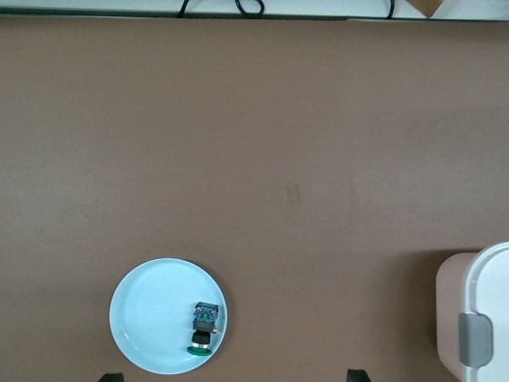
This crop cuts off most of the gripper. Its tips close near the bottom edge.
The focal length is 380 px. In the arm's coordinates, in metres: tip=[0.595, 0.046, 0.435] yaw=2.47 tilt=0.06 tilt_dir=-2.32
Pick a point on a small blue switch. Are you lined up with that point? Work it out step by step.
Small blue switch: at (204, 326)
Going straight down, the gripper lands at: (254, 266)
Offset right in the picture ≈ -0.078 m
Offset up in the picture ≈ -0.086 m
Picture right, in the arm's axes = (cos(yaw), sin(yaw)) = (cos(2.47), sin(2.47)) = (-0.783, 0.622)
Picture up, in the arm's axes = (-sin(yaw), cos(yaw)) = (-0.622, -0.783)
Move = offset right * picture right + offset up * picture up = -0.078 * (-0.783, 0.622) + (-0.086) * (-0.622, -0.783) = (0.115, 0.019) m
Goal = tip + move = (0.595, 0.046) + (0.115, 0.019) = (0.710, 0.065) m
Distance to move = sqrt(0.115^2 + 0.019^2) = 0.117 m
Lined up (within 0.02 m)? 0.117 >= 0.02, so no
